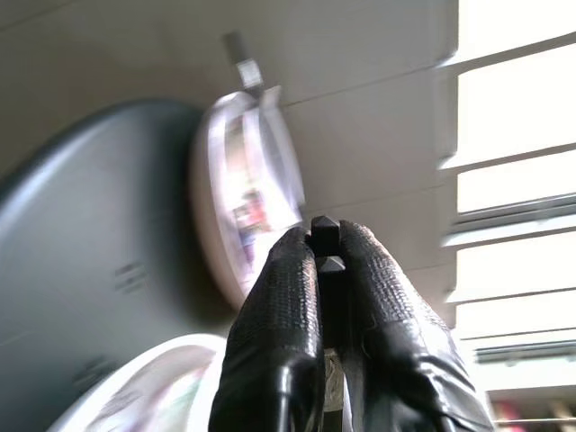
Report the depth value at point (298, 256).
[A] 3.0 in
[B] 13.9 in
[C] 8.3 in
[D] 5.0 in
[A] 3.0 in
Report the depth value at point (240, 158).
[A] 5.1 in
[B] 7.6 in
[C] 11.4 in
[C] 11.4 in
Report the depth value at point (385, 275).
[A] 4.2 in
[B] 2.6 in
[B] 2.6 in
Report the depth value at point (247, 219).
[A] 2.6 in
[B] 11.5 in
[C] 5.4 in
[B] 11.5 in
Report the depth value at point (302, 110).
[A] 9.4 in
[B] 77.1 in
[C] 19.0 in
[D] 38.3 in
[C] 19.0 in
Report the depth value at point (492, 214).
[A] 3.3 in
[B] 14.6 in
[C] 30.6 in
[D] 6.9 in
[C] 30.6 in
